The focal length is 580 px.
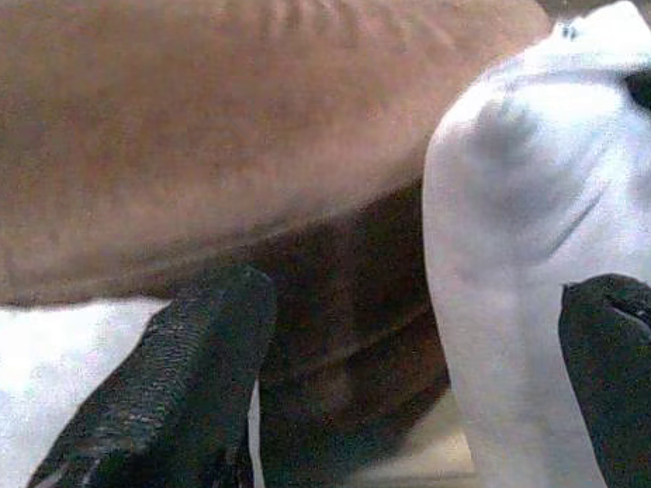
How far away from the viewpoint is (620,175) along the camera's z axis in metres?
0.25

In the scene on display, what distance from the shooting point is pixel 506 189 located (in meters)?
0.24

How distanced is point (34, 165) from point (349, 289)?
7.69 inches

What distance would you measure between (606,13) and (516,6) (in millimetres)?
161

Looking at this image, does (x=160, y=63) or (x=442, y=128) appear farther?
(x=160, y=63)

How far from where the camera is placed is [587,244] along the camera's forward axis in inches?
9.80

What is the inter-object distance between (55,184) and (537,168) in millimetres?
250

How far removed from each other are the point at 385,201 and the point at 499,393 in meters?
0.13

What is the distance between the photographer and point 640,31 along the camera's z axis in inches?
11.89

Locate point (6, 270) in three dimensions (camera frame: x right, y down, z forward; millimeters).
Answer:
(-164, 14, 308)

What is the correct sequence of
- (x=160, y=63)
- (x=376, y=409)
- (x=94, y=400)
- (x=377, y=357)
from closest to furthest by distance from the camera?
(x=94, y=400)
(x=160, y=63)
(x=377, y=357)
(x=376, y=409)

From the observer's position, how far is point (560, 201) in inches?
9.63

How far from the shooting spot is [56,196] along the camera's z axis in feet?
1.04

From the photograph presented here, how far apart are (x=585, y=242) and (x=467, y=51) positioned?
207 millimetres

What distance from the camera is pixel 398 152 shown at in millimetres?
339

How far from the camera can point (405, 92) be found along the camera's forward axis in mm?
364

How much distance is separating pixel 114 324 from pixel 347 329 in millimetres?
174

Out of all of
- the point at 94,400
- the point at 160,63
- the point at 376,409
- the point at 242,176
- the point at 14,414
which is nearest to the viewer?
the point at 94,400

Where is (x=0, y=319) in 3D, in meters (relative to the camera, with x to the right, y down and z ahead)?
(-0.150, 0.036, 0.278)

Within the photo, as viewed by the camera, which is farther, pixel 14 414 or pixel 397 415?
pixel 397 415

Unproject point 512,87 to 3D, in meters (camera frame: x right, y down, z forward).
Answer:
(0.080, -0.067, 0.242)

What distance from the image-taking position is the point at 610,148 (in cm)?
24.6

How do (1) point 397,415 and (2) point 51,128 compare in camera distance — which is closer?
(2) point 51,128
